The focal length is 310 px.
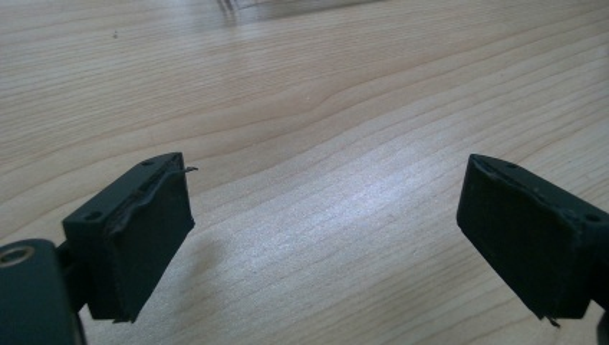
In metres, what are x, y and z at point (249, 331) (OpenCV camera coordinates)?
(-0.019, 0.054, 0.106)

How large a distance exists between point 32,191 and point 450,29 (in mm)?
243

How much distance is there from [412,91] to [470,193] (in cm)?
9.8

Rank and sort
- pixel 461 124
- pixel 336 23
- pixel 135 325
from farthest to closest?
pixel 336 23 > pixel 461 124 > pixel 135 325

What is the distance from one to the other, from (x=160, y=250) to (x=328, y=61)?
138mm

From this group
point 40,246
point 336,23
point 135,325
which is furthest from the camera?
point 336,23

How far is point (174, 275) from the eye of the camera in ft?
0.367

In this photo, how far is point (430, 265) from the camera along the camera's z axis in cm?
12.3

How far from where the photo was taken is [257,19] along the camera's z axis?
0.189 m

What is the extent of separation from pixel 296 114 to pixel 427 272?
0.092 meters

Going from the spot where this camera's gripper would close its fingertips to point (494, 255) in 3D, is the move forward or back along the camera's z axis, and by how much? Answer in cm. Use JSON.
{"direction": "back", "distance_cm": 3.0}

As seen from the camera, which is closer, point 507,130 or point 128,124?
point 128,124

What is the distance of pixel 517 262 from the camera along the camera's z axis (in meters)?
0.074

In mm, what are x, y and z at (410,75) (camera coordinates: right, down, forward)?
(60, -56, 178)

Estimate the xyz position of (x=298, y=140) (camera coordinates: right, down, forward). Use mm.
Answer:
(-3, -15, 147)

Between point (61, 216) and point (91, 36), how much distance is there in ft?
0.345

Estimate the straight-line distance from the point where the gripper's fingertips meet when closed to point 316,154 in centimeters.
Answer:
3.4

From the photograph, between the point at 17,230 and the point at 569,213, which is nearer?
the point at 569,213

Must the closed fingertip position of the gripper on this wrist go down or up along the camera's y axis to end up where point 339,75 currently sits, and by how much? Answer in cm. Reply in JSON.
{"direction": "up", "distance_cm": 5.6}

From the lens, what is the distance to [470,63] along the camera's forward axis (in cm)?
18.9

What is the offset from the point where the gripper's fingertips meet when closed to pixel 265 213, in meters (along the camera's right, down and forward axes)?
(-0.026, 0.015, 0.016)

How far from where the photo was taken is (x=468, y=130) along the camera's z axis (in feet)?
0.530

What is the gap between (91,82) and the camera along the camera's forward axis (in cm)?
15.2

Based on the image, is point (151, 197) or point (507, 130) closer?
point (151, 197)

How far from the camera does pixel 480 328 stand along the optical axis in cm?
11.3

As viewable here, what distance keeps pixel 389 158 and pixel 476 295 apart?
6.6 cm

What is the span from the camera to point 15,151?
0.425ft
